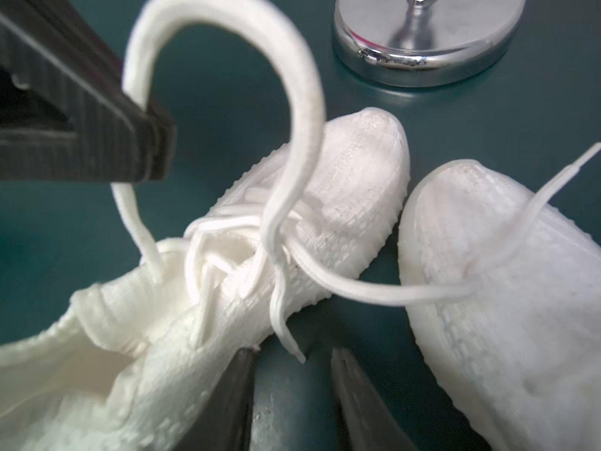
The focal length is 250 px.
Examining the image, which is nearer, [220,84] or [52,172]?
[52,172]

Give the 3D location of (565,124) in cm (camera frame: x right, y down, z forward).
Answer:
(18.3, -6.6, 18.6)

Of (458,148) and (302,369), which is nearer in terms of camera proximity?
(302,369)

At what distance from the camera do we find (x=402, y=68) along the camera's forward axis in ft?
0.66

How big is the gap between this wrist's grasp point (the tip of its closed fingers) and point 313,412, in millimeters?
60

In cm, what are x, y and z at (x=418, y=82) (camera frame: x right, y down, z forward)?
(9.3, -10.7, 20.7)

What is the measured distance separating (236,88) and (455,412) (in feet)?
0.90

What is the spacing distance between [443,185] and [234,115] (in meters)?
0.18

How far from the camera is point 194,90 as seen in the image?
24.4 centimetres

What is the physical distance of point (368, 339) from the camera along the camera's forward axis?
0.482ft

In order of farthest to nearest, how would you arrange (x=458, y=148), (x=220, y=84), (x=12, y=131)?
(x=220, y=84), (x=458, y=148), (x=12, y=131)

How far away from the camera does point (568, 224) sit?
0.399ft

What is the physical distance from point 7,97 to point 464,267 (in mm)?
163

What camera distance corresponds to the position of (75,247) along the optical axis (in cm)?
18.9

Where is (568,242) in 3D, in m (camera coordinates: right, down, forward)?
(0.114, 0.007, 0.116)

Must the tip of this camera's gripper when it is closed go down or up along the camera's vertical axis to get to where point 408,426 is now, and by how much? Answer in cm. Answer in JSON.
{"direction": "down", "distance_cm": 4.4}

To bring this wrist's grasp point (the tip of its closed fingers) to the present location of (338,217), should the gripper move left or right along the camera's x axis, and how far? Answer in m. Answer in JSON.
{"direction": "right", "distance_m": 0.024}

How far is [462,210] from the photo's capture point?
0.433 feet

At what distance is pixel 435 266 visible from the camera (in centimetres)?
12.2

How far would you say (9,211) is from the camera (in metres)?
0.21

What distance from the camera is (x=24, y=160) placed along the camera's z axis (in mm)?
60

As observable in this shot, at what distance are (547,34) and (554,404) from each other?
0.27m

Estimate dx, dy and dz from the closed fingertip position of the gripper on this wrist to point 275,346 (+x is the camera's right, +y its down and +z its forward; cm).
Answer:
(-0.9, 1.7, 5.3)

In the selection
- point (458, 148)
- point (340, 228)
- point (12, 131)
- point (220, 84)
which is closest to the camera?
point (12, 131)

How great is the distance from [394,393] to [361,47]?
22.8 cm

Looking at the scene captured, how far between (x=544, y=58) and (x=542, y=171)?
0.11 metres

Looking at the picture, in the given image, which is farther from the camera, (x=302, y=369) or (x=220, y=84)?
(x=220, y=84)
